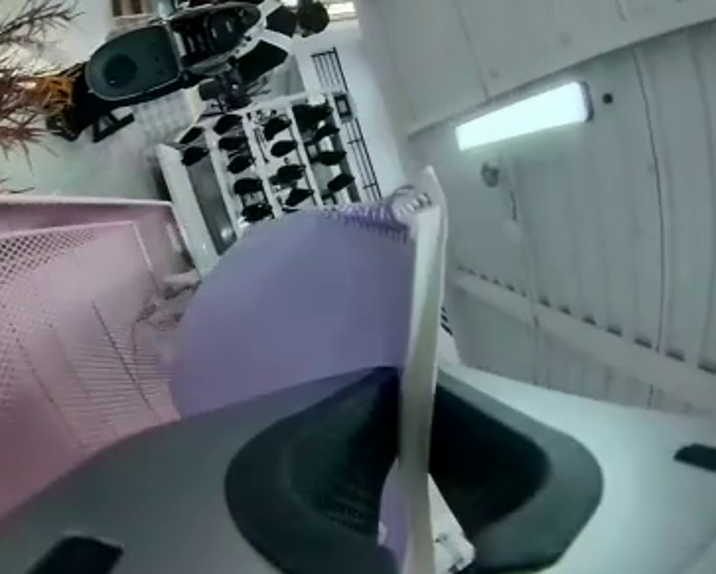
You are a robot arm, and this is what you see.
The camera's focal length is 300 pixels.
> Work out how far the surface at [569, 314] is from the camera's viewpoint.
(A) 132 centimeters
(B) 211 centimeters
(B)
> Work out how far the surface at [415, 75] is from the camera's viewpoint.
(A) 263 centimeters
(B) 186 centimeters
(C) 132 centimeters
(A)
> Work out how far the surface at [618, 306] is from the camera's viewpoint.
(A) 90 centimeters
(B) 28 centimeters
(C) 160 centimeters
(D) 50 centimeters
(C)
